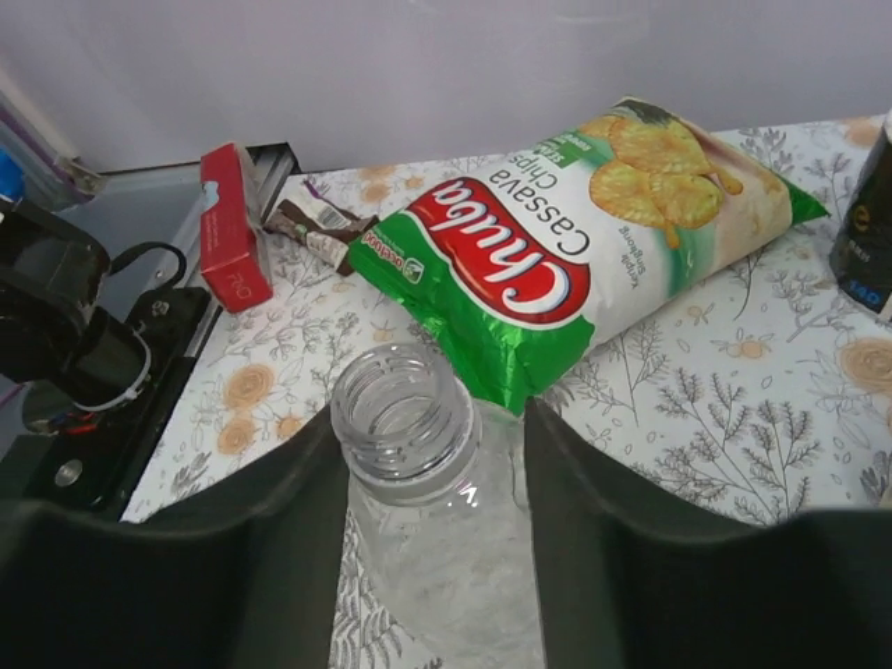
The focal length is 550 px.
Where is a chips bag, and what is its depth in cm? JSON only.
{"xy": [531, 257], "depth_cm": 30.4}
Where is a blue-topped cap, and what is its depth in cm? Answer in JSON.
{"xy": [10, 173], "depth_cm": 62.5}
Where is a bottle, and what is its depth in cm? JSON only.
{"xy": [432, 453], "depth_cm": 11.9}
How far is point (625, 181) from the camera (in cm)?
32.6
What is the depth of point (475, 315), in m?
0.300
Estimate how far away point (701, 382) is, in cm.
32.6
